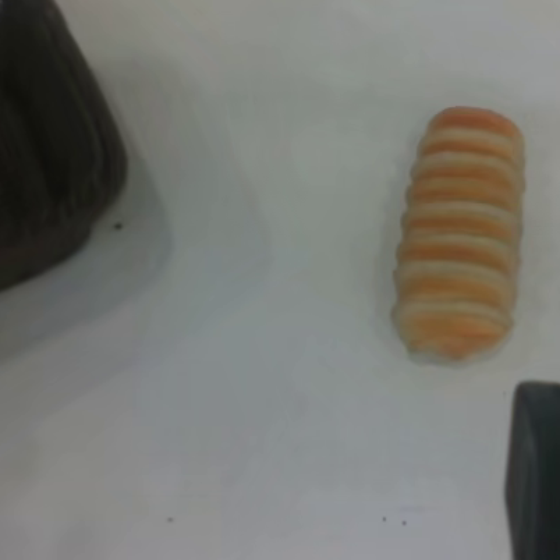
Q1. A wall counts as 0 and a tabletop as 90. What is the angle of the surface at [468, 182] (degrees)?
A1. Approx. 89 deg.

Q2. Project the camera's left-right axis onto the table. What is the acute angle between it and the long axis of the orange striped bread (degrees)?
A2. Approx. 79 deg.

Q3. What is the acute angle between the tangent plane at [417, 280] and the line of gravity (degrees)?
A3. Approx. 61 deg.

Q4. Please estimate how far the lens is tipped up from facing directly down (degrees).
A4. Approx. 25 deg.

